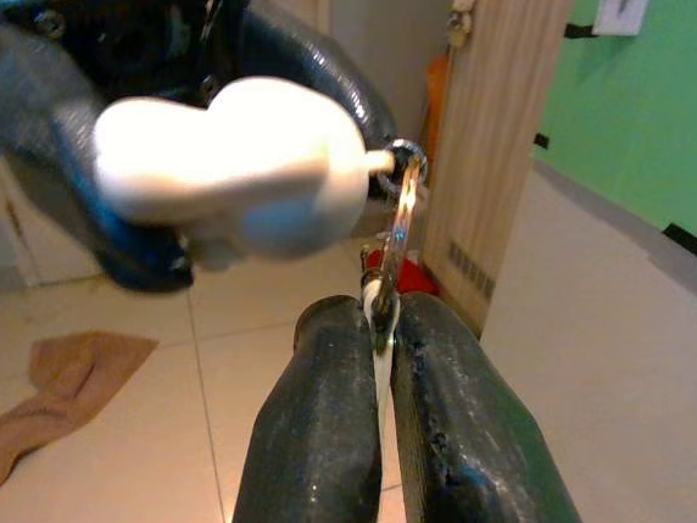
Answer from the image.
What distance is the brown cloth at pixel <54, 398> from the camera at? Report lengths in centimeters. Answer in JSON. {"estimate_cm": 108.7}
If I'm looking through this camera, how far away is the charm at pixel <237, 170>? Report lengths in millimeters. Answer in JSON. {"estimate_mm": 64}
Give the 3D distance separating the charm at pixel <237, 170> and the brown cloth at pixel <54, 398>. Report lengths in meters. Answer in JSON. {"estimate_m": 1.253}
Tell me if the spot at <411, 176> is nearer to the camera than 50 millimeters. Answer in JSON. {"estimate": false}
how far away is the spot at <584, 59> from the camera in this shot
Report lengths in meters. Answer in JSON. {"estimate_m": 0.620}
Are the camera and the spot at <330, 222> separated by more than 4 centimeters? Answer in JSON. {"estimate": true}
